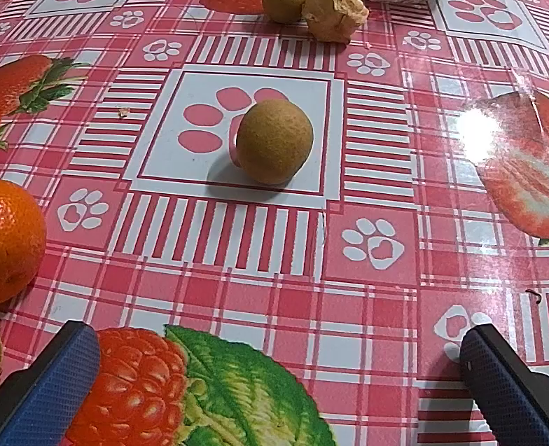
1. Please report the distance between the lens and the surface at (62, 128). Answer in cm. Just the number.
16.3
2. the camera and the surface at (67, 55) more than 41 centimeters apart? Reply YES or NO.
NO
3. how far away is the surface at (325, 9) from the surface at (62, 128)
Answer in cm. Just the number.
12.5
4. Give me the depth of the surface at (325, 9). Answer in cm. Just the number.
17.3
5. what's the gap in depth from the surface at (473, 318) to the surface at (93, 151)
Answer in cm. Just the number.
3.7
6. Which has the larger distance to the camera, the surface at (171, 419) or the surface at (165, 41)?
surface at (165, 41)
